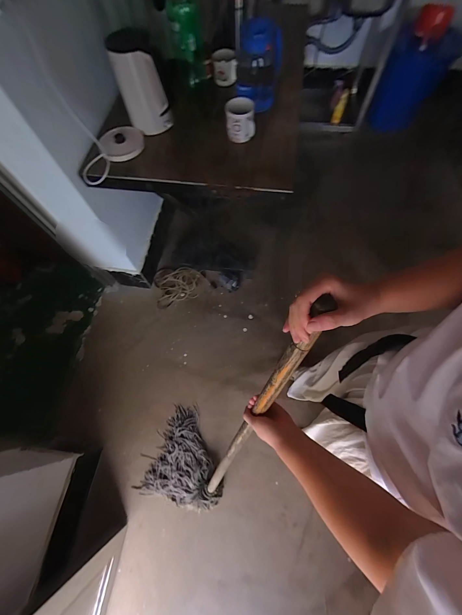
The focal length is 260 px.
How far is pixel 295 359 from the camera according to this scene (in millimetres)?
389

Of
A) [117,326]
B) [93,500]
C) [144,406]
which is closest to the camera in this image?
[93,500]

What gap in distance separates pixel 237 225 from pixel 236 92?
0.622 meters

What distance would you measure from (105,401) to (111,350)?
0.263 meters

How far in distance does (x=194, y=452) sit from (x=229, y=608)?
1.881ft

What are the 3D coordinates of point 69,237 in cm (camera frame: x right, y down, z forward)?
(-68.9, -30.0, 109.8)

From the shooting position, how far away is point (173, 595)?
101.6cm

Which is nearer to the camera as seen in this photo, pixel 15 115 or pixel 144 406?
pixel 15 115

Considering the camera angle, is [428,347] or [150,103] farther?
[150,103]

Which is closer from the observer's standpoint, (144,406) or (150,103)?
(150,103)

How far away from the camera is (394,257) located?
1.763 m

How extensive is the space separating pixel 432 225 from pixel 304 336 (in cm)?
176.9

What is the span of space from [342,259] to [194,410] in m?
1.385

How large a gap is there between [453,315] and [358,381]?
8.15 inches

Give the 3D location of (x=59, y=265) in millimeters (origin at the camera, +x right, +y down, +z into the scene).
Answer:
(-1031, -252, 1551)

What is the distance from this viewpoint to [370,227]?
1634 mm

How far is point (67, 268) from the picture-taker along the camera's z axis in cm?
155.3

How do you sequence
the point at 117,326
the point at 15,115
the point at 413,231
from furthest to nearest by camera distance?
1. the point at 413,231
2. the point at 117,326
3. the point at 15,115

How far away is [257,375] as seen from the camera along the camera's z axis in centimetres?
129.8

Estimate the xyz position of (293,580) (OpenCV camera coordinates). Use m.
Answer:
(0.243, 1.068, 1.005)

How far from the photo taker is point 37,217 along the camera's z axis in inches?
38.56

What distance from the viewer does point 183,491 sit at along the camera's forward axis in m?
1.066

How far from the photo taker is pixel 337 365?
732mm
